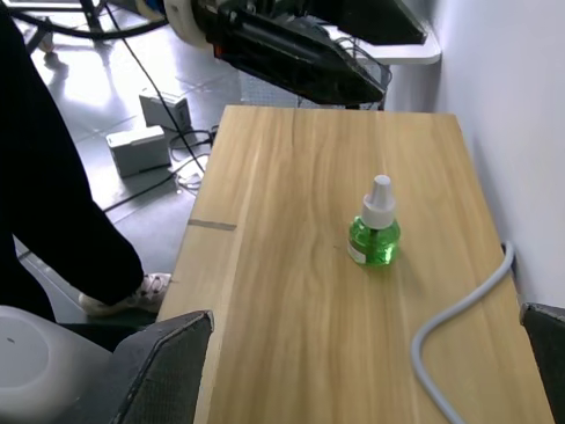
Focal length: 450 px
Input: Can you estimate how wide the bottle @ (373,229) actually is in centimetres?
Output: My estimate is 3.3 centimetres.
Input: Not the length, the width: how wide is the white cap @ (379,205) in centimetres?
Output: 2.5 centimetres, roughly.
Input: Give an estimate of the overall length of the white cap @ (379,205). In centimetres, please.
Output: Roughly 4.3 centimetres.
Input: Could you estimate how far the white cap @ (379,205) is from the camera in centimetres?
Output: Approximately 35.5 centimetres.
